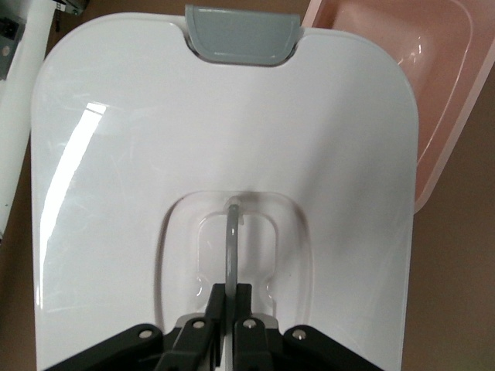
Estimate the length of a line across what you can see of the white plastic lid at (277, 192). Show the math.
Physical size ≈ 22.4 cm
Edges: (32, 192), (413, 192)
Apparent size = 413 - 32 = 381 px
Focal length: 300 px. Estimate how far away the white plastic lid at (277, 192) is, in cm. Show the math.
Depth = focal length * physical size / apparent size = 300 * 22.4 / 381 = 17.6 cm
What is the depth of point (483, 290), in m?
0.506
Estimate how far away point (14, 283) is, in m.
0.561
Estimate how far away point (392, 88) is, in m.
0.176
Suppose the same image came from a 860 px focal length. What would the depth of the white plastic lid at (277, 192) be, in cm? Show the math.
Depth = focal length * physical size / apparent size = 860 * 22.4 / 381 = 50.6 cm
